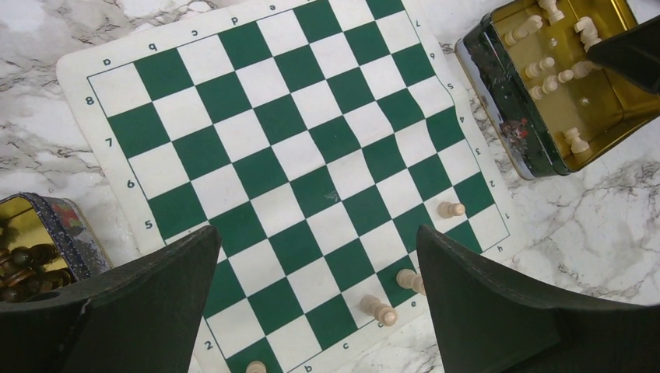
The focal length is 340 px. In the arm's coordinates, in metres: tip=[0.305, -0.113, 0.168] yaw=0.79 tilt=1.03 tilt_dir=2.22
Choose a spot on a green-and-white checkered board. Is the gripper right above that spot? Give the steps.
Green-and-white checkered board: at (275, 127)
Going straight down, the gripper lands at: (284, 235)
Offset right in the picture ≈ -0.009 m
Offset up in the picture ≈ 0.096 m
Picture right, in the arm's axes = (cos(yaw), sin(yaw)) = (cos(0.79), sin(0.79)) = (0.704, 0.710)
Picture up, in the arm's axes = (-sin(yaw), cos(yaw)) = (-0.710, 0.704)
Move = offset right × picture right + offset up × picture up = -0.009 × (0.704, 0.710) + 0.096 × (-0.710, 0.704) = (-0.074, 0.061) m
Target = tip + move = (0.305, -0.113) + (-0.074, 0.061) = (0.231, -0.052) m
Distance to move = √((-0.074)² + 0.061²) = 0.096 m
Lined up (within 0.02 m)? 0.096 ≥ 0.02, so no
